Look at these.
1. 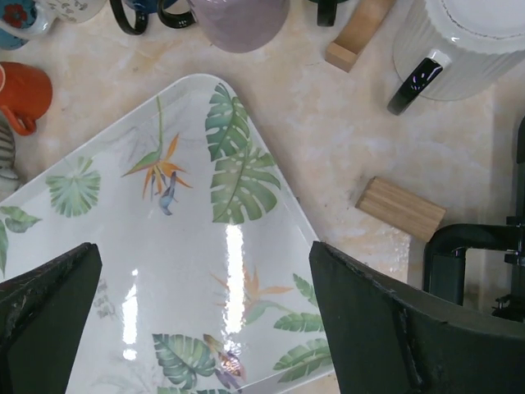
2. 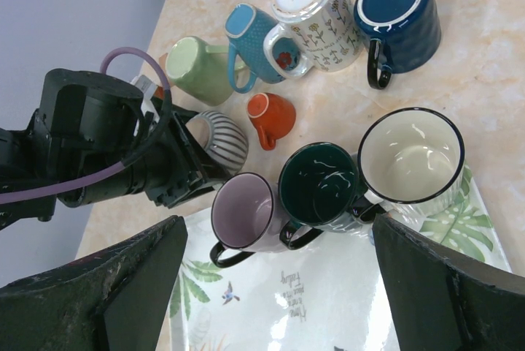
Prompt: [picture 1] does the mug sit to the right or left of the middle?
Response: left

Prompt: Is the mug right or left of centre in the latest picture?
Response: right

